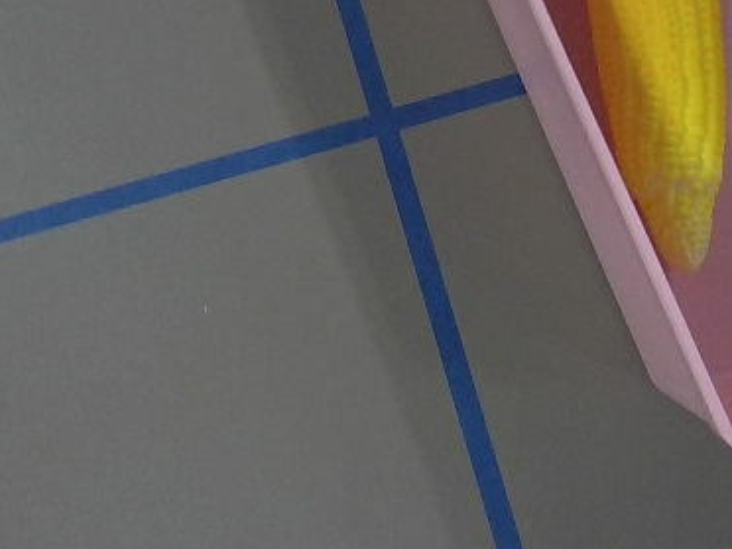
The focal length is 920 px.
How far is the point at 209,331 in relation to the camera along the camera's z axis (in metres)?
0.375

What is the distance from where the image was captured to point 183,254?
37.7 centimetres

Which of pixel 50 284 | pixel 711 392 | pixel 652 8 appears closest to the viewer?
pixel 711 392

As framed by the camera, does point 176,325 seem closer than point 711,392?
No

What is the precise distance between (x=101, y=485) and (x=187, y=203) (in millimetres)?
116

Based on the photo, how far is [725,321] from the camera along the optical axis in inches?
14.17

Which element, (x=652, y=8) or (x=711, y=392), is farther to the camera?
(x=652, y=8)

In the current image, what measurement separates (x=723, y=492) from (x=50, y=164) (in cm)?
30.2

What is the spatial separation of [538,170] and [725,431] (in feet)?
0.477

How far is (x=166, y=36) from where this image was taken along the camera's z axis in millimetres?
383

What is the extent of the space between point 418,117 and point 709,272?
133 mm

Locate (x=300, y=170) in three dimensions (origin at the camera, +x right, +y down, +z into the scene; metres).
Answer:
(-0.027, -0.043, 0.377)

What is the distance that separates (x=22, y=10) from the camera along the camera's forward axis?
15.25 inches

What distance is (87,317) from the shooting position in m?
0.378

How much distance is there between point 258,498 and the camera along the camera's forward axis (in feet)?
1.213

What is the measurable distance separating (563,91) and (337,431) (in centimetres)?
16.5

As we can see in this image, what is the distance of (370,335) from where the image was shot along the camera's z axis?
1.218 ft

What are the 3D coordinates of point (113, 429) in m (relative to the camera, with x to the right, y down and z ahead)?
(-0.100, 0.061, 0.375)

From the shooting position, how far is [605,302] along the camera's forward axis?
0.367 m

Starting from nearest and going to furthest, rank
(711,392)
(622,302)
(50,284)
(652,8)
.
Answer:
(711,392), (652,8), (622,302), (50,284)

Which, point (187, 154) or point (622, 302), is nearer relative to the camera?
point (622, 302)

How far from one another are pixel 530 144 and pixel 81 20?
7.71 inches

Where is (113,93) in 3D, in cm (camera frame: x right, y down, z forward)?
(-10.6, -7.6, 38.3)
